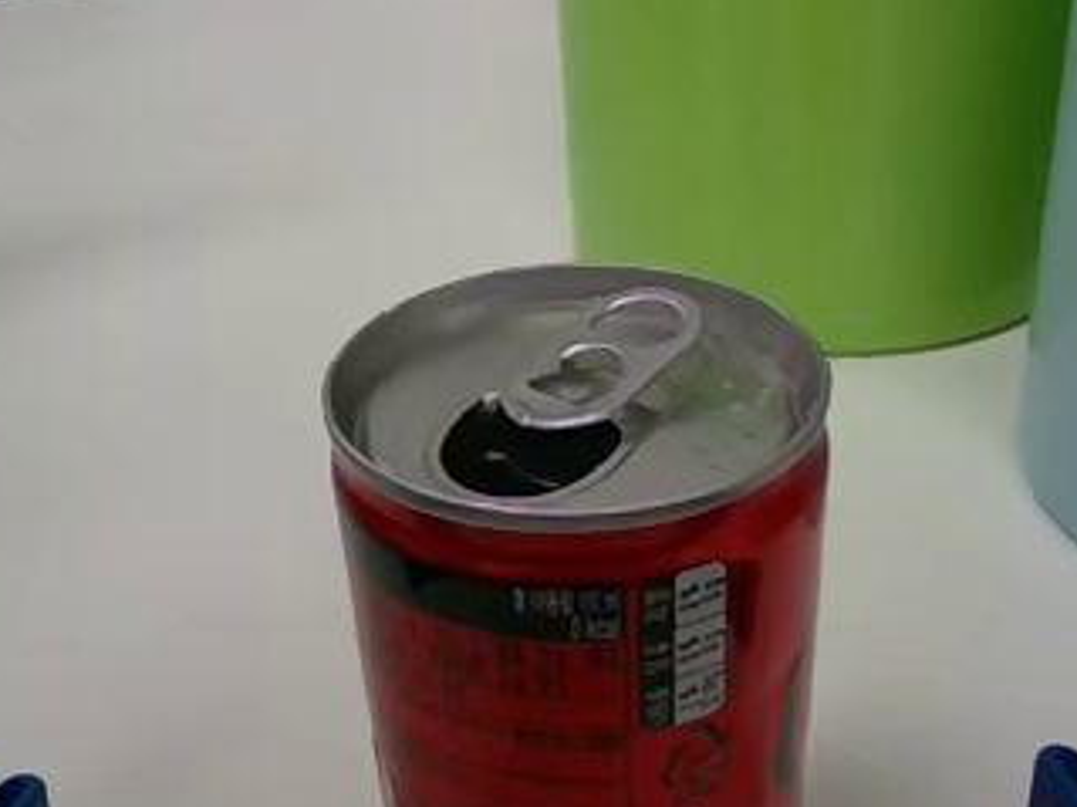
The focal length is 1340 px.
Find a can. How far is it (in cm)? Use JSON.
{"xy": [582, 575], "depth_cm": 11.8}
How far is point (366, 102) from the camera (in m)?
0.558
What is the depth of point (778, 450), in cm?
12.4
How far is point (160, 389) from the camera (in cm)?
35.5
